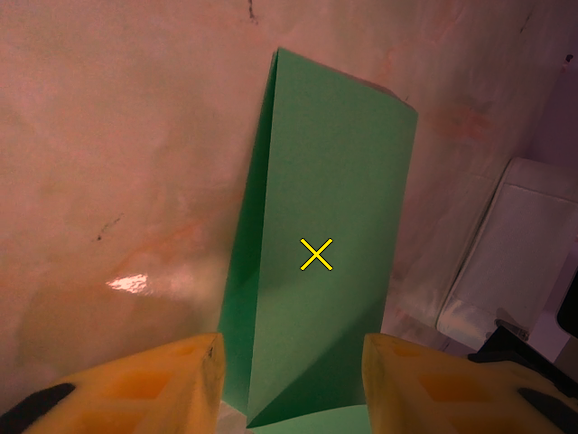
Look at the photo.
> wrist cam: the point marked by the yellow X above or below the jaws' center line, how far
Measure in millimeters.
10 up
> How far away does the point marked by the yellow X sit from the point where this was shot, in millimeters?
107
